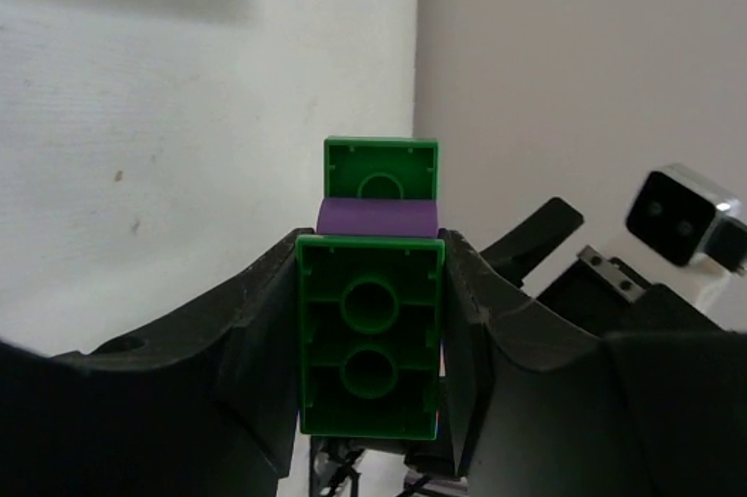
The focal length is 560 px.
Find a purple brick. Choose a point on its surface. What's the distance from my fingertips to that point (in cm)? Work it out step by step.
Where the fingertips would meet: pixel (383, 239), depth ≈ 14.9 cm
Purple brick: pixel (342, 217), depth ≈ 13.3 cm
Forward = object depth - fingertip depth = 13.3 - 14.9 = -1.6 cm
Right of the fingertips ≈ -0.9 cm
Down from the fingertips ≈ -0.7 cm
Total distance = √(forward² + right² + down²) = √((-1.6)² + (-0.9)² + (-0.7)²) = 2.0 cm
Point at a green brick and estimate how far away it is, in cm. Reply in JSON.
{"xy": [371, 291], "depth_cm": 13.1}
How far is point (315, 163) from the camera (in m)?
0.462
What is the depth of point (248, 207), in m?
0.361
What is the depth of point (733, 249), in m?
0.276
